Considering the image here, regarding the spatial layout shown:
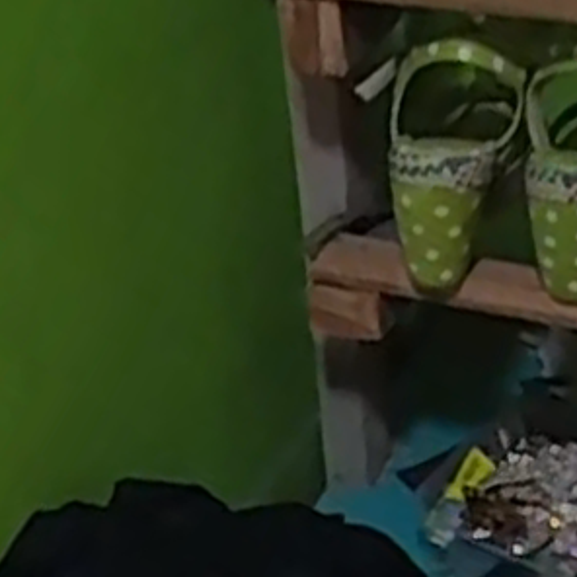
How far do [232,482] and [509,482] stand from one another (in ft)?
0.622

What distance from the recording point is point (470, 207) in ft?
2.588

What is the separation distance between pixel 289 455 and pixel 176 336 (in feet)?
0.502

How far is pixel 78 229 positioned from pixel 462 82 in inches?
10.70

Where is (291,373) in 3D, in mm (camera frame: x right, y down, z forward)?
(2, 62, 1002)

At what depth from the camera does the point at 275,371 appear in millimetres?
989

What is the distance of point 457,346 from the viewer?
1.166 m

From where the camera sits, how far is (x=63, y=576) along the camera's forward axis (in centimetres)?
74.9

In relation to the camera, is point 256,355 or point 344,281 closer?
point 344,281

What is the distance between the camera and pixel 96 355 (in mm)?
817

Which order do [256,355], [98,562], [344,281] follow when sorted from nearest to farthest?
[98,562], [344,281], [256,355]

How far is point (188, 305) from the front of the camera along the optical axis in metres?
0.900

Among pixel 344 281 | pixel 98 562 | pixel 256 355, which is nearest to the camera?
pixel 98 562

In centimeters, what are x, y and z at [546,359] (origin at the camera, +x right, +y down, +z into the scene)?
(21.8, 6.0, 114.2)

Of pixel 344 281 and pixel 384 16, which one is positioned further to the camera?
pixel 344 281

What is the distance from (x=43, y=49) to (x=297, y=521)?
0.284 metres

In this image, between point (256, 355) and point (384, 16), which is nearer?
point (384, 16)

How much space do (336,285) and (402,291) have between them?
46 millimetres

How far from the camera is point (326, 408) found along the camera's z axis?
102.7cm

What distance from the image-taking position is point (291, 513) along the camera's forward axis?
29.42 inches

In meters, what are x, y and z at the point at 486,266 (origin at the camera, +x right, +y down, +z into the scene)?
(0.120, -0.014, 0.828)

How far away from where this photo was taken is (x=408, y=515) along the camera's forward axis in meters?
0.963

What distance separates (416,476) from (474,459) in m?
0.117
